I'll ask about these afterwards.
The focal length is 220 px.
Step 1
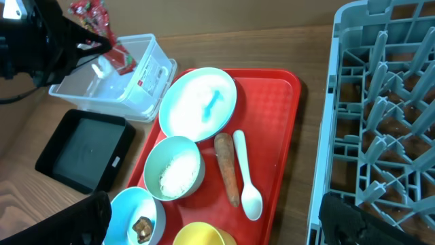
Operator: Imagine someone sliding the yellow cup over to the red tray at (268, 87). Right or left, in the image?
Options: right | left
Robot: right
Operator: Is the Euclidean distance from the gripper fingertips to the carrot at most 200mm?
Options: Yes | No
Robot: No
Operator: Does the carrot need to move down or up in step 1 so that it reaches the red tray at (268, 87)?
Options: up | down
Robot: up
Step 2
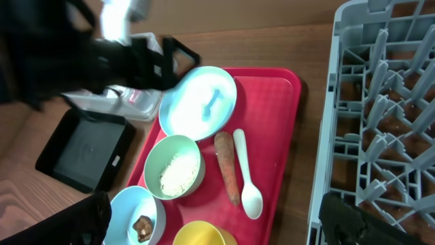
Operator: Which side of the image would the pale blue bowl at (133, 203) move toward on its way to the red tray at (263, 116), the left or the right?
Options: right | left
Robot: right
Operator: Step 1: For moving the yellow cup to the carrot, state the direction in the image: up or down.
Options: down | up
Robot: up
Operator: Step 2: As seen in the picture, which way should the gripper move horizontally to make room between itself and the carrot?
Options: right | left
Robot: left
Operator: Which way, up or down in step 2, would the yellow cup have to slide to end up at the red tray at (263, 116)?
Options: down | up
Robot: up
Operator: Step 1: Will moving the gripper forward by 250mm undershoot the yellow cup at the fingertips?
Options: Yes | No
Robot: No
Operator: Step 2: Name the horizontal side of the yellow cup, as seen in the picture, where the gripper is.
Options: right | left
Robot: right
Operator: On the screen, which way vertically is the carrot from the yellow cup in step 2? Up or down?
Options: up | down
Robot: up
